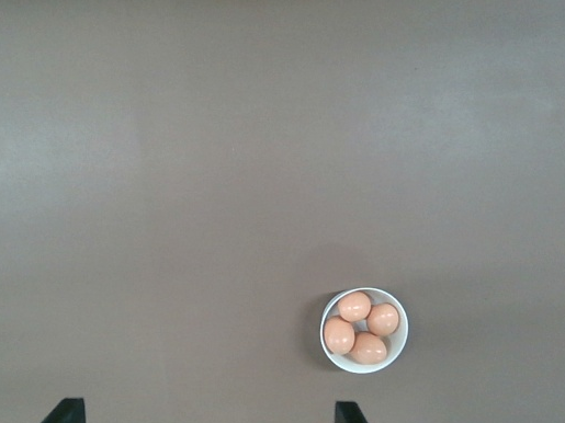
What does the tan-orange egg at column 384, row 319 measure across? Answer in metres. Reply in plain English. The real width of the tan-orange egg at column 384, row 319 is roughly 0.041 m.
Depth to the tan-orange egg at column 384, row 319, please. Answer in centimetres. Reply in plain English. In camera coordinates, the tan-orange egg at column 384, row 319 has a depth of 56.1 cm.
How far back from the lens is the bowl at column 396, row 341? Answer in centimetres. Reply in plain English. The estimated depth of the bowl at column 396, row 341 from the camera is 56.9 cm.
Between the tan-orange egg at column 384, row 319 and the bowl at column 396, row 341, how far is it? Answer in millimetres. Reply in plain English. The estimated distance from the tan-orange egg at column 384, row 319 to the bowl at column 396, row 341 is 37 mm.
